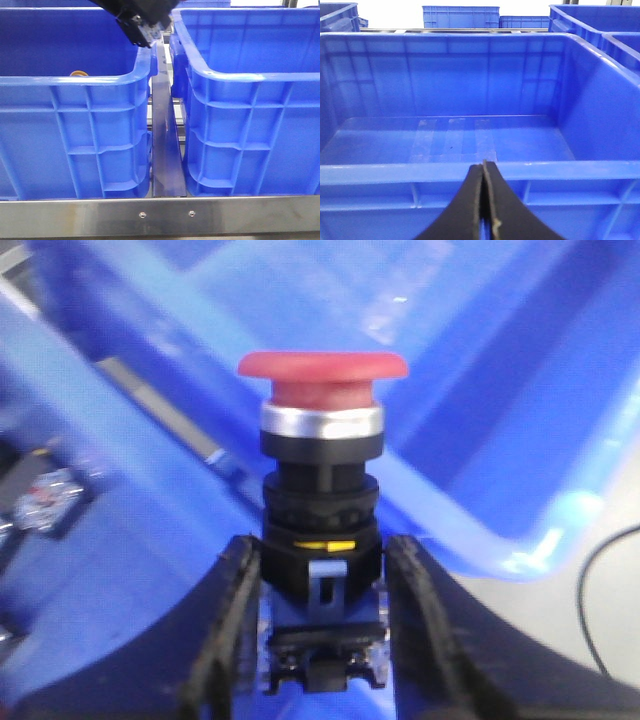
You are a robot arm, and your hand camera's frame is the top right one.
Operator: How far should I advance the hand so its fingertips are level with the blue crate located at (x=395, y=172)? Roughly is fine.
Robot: Roughly 3 centimeters.
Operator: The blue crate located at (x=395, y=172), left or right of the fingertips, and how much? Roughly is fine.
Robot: 5 centimeters left.
